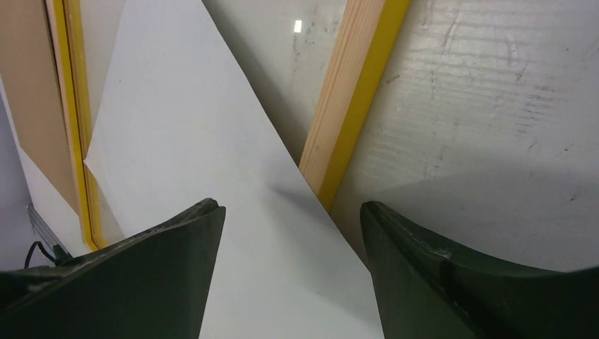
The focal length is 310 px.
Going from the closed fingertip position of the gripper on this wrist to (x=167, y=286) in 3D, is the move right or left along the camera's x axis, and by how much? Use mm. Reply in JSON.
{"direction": "left", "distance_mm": 35}

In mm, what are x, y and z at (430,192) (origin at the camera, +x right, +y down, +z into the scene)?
(57, 10, 131)

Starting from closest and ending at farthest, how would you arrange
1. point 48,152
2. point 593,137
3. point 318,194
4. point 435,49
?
point 593,137 → point 435,49 → point 318,194 → point 48,152

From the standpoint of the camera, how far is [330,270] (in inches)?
7.07

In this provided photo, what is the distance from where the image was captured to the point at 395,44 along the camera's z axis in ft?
0.405

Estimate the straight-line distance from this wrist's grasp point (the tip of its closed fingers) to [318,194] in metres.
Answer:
0.014

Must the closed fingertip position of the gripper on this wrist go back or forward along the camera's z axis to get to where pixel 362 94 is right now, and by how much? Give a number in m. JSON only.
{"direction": "back", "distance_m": 0.022}

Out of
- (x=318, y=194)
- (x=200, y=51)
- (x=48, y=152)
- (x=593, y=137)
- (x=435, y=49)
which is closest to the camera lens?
(x=593, y=137)

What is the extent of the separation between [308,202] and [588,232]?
0.118 metres

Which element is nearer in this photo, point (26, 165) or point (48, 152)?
point (48, 152)

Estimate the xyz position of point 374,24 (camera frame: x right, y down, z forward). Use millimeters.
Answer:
(28, -53, 111)

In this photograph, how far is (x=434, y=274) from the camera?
7.5 cm

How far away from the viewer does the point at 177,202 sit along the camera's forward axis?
10.74 inches

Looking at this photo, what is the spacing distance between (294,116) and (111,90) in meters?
0.230

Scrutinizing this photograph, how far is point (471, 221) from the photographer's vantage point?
0.124 metres

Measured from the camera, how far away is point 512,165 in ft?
0.362

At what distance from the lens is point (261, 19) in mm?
162

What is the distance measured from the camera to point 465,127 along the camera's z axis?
11.6 centimetres

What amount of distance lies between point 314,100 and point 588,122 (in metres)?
0.104

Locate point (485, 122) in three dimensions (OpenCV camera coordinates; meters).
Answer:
(0.069, -0.017, 0.112)

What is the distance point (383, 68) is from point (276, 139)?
0.074 metres

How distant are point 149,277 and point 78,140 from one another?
38.5 cm

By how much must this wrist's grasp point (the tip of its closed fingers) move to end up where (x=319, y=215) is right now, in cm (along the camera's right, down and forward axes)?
(1.6, 0.8, 2.4)

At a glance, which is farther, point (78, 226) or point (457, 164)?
point (78, 226)

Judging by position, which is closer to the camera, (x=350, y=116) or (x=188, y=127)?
(x=350, y=116)

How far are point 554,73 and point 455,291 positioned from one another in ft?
0.266

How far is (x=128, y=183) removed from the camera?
33.1 centimetres
